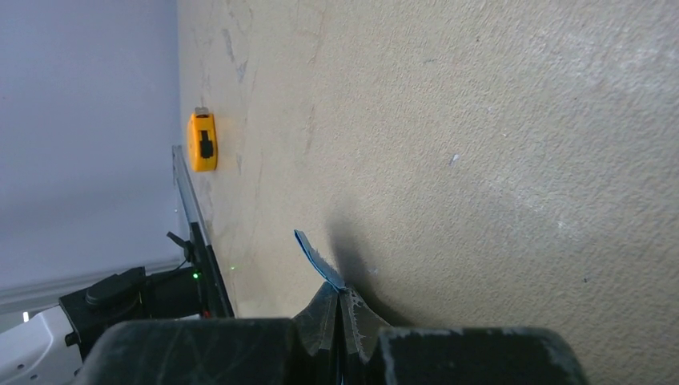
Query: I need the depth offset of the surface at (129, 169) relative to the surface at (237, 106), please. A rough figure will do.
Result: 337 mm
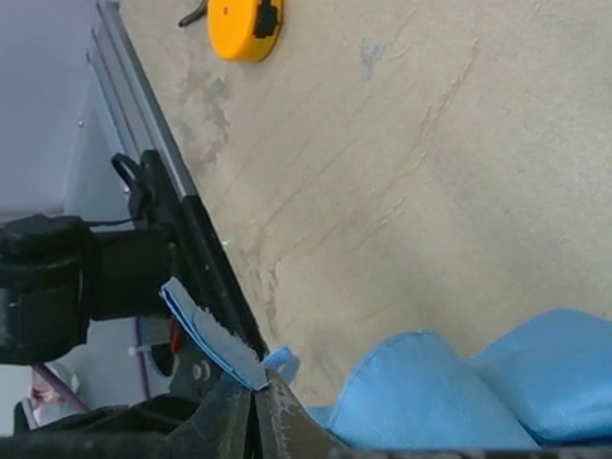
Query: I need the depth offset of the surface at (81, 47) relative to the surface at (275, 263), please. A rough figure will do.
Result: 262 mm
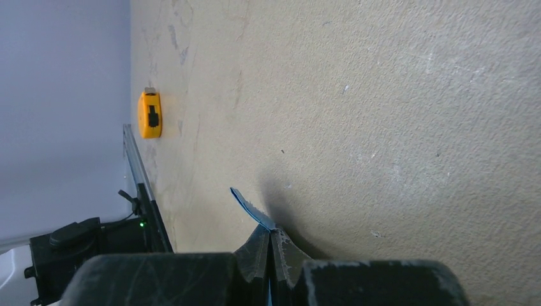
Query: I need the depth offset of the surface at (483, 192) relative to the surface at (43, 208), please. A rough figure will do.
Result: -565 mm
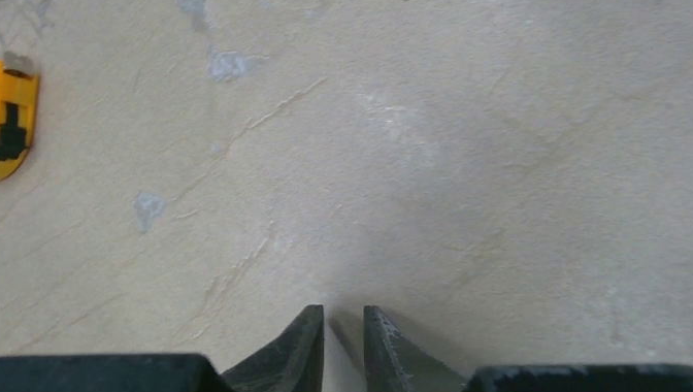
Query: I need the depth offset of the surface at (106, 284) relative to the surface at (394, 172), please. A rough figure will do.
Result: 43 mm
